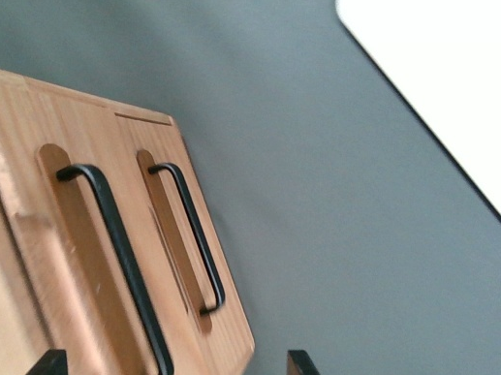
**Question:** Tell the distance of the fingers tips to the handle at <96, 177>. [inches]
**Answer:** 5.6 inches

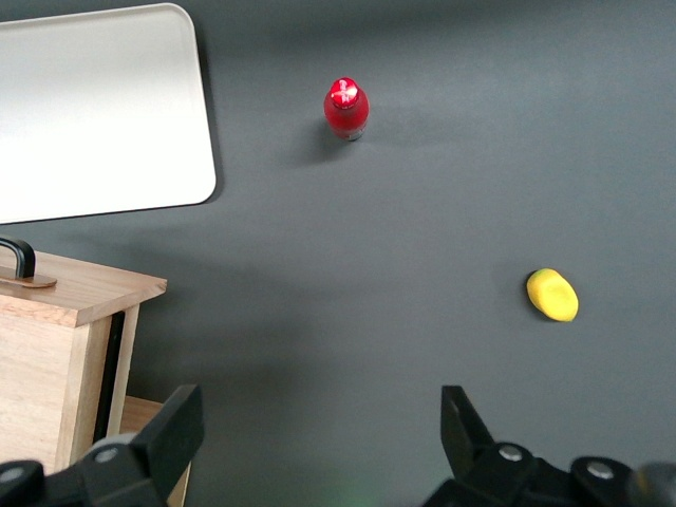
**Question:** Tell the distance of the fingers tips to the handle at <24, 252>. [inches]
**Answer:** 13.2 inches

